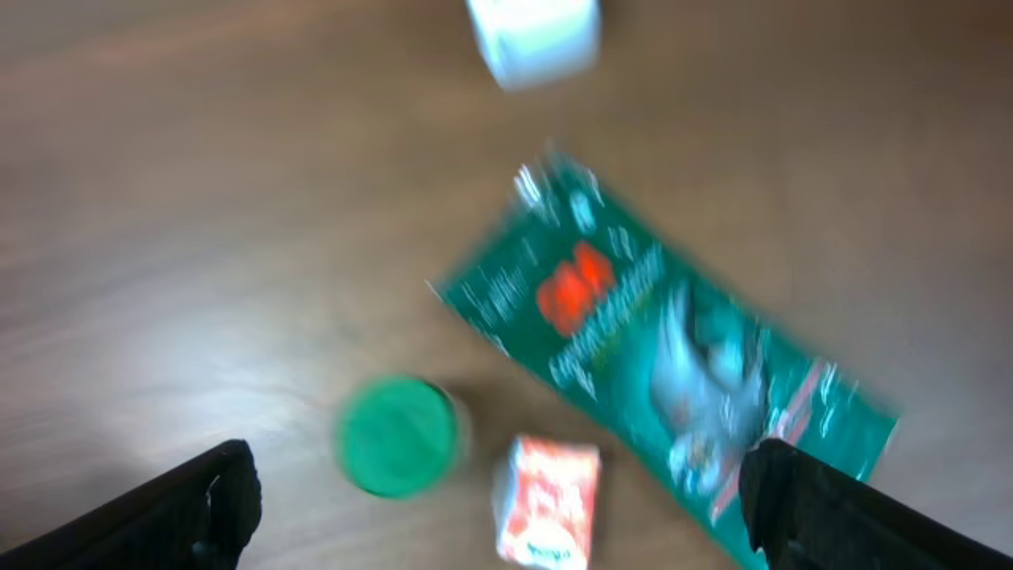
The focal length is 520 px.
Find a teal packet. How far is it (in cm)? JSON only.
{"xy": [595, 306], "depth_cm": 34.4}
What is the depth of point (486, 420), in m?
0.353
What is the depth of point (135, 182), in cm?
42.3
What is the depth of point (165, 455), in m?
0.368
